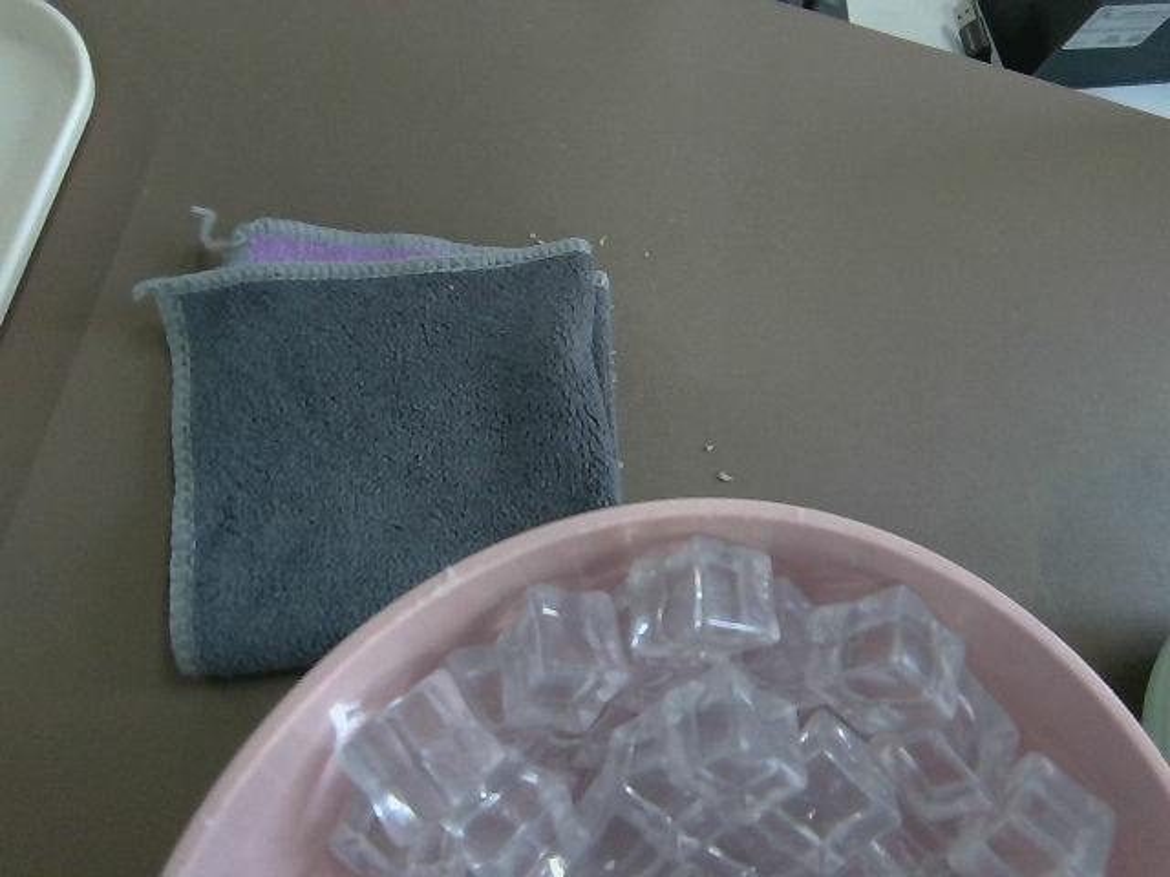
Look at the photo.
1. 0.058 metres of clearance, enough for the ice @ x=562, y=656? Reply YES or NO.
YES.
